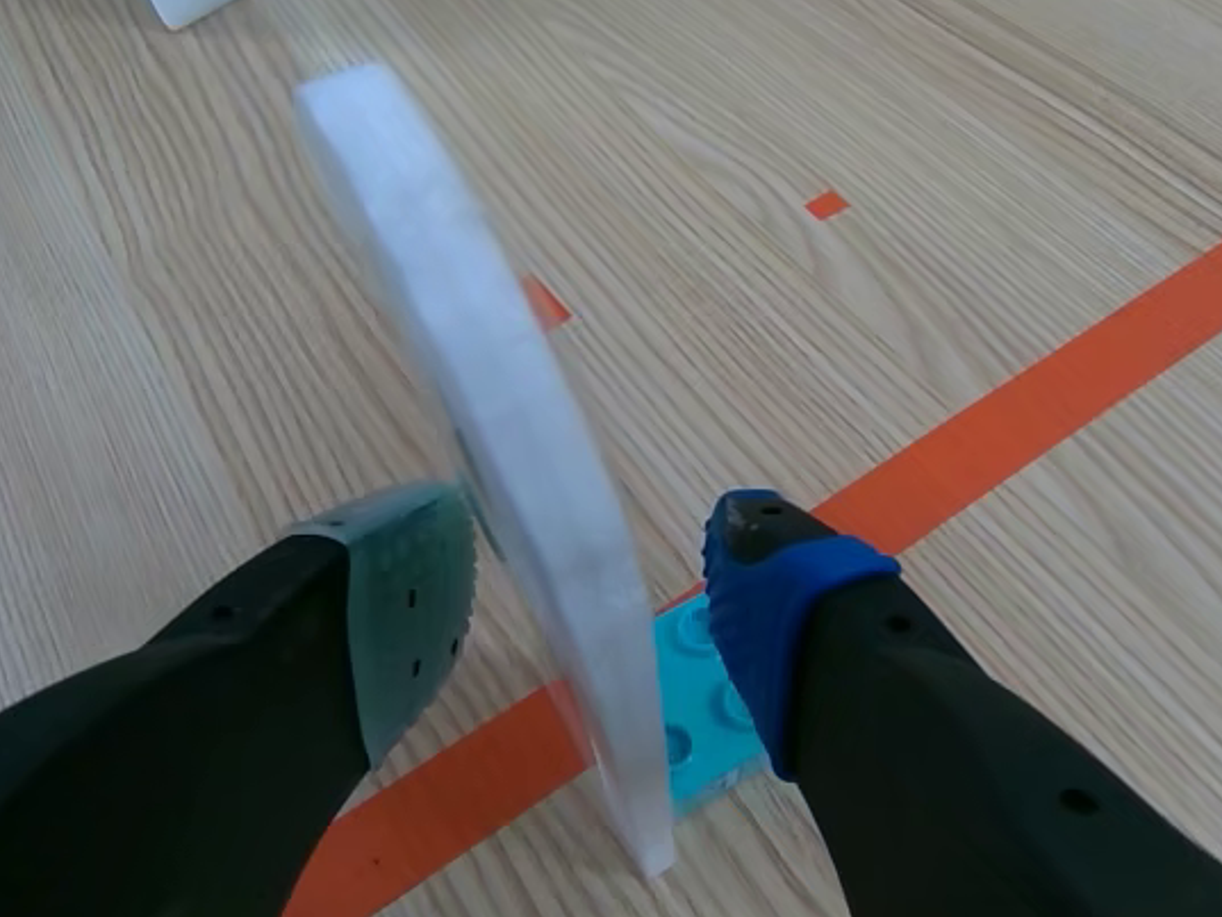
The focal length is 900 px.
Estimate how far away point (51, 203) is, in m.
0.273
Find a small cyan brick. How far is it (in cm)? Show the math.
Pixel: (702, 738)
Edge pixels: (657, 616), (723, 791)
Span in the image = sqrt((723 - 657)**2 + (791 - 616)**2) = 187 px
True span ~ 3.7 cm
Distance from the camera = focal length * true span / span in the image = 900 * 3.7 / 187 = 17.8 cm
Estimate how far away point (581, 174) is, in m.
0.263
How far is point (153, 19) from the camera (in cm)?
31.9
